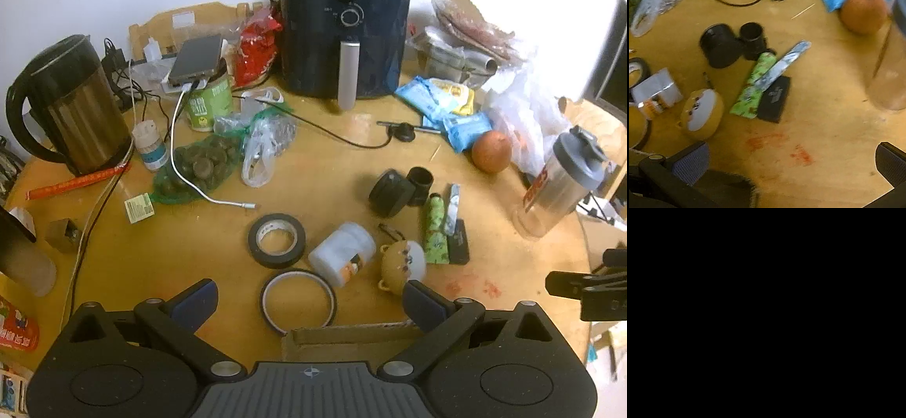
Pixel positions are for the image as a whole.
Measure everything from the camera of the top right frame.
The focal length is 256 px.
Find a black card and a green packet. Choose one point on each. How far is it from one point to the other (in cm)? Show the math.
Black card: pixel (775, 99), depth: about 34.6 cm
Green packet: pixel (754, 85), depth: about 35.0 cm
Offset across the image: about 3.4 cm
Depth offset = 35.0 - 34.6 = 0.4 cm
Straight-line distance = sqrt(offset across the image^2 + depth offset^2) = sqrt(3.4^2 + 0.4^2) = 3.4 cm
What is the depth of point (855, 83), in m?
0.378
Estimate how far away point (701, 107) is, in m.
0.305
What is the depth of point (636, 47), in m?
0.412
